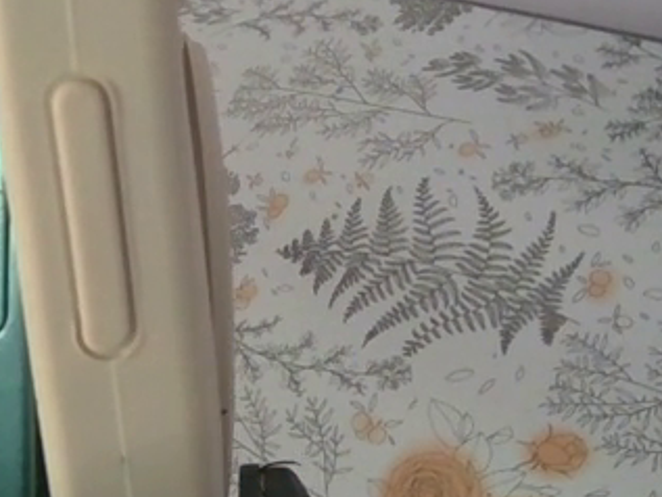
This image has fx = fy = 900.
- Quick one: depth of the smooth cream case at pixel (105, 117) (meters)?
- 0.053 meters
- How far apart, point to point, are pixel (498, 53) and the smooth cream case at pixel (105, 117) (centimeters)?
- 49.3 centimeters
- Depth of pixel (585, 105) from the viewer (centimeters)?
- 48.2 centimeters
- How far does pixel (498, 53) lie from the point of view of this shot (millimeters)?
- 523 millimeters
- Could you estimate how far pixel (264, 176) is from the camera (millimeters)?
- 536 millimeters
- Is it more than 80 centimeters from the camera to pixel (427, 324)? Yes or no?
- no
